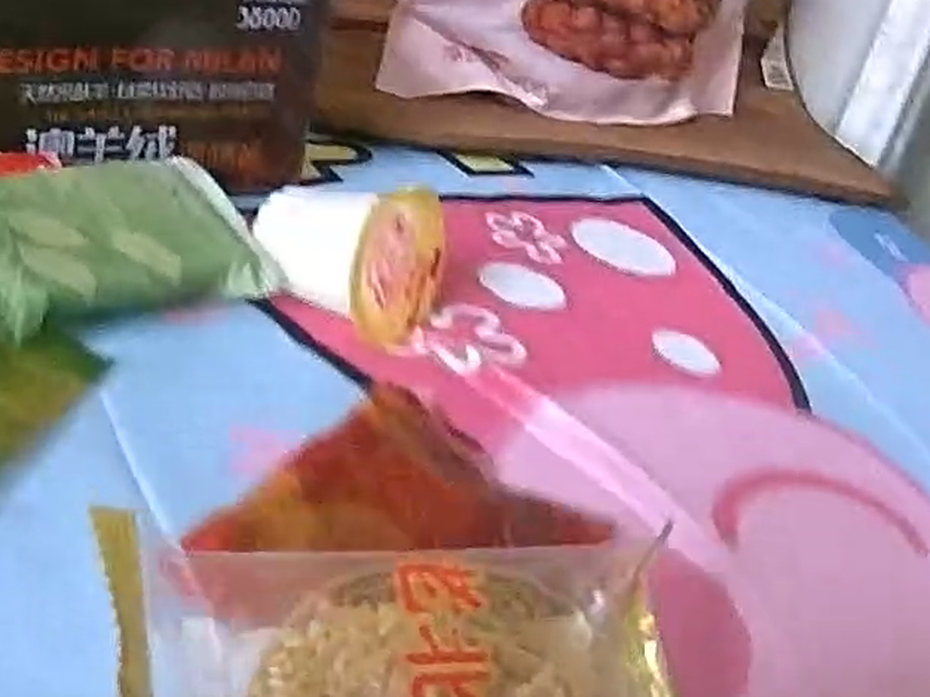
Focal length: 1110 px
Q1. If objects are stored in an array ordered by image column, with index 0 at the left, which gets the last index: the red-orange packet at <382, 491> or the pale green packet at <100, 238>?
A1. the red-orange packet

Q2. The arm must reach the red-orange packet at <382, 491>, starting from the pale green packet at <100, 238>; which direction across the image is that, right or left?
A2. right

